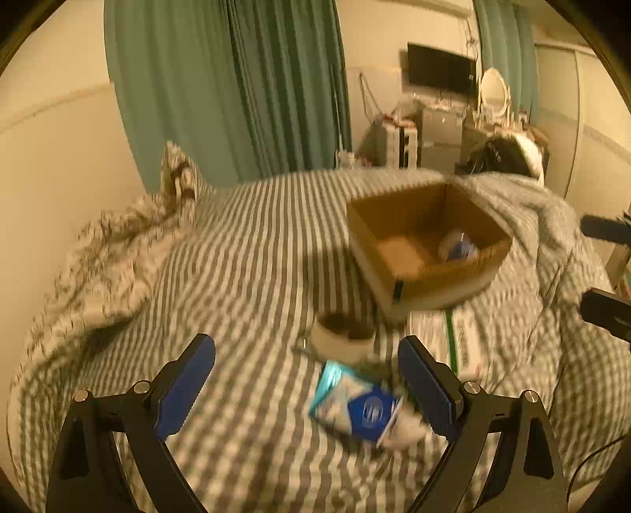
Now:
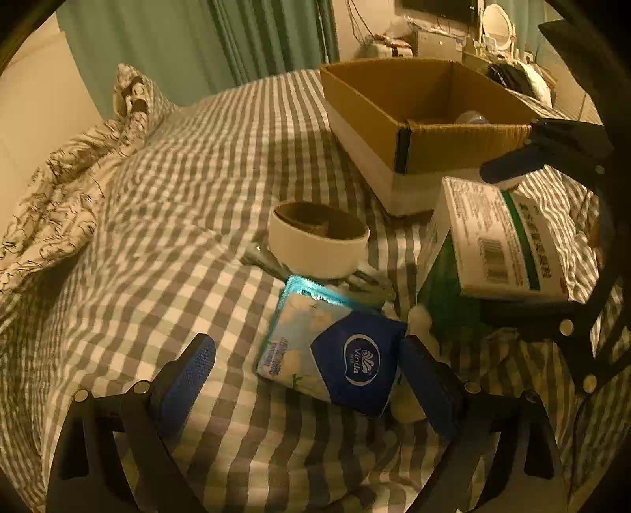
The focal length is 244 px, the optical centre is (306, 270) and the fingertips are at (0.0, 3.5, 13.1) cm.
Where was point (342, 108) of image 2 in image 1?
[361, 243]
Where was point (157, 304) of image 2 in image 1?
[250, 378]
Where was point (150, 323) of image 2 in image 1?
[248, 390]
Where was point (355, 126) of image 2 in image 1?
[369, 259]
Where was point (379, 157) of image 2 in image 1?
[384, 287]
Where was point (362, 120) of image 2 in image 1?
[374, 259]
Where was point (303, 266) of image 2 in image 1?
[334, 355]
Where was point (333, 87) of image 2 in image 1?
[355, 222]
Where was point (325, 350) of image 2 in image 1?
[349, 404]
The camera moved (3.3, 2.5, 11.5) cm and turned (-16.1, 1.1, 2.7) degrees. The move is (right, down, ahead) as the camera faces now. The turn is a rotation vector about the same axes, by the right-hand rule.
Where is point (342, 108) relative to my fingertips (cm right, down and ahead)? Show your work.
Same point in image 1: (361, 243)
Lens distortion: too large to triangulate
Depth: about 20.1 cm
Right of the camera: about 3.6 cm
Down from the camera: about -16.1 cm
Offset = (right, down, depth) - fingertips = (3.6, -16.1, 20.1) - (0.0, 3.5, 13.1) = (3.6, -19.6, 7.0) cm
Would the fingertips close on that exact spot? no
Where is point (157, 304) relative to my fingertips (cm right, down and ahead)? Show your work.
Same point in image 1: (250, 378)
Lens distortion: too large to triangulate
Depth: about 12.6 cm
Right of the camera: about -9.0 cm
Down from the camera: about 2.1 cm
Offset = (right, down, depth) - fingertips = (-9.0, 2.1, 12.6) - (0.0, 3.5, 13.1) = (-9.0, -1.4, -0.5) cm
Would the fingertips close on that exact spot? no
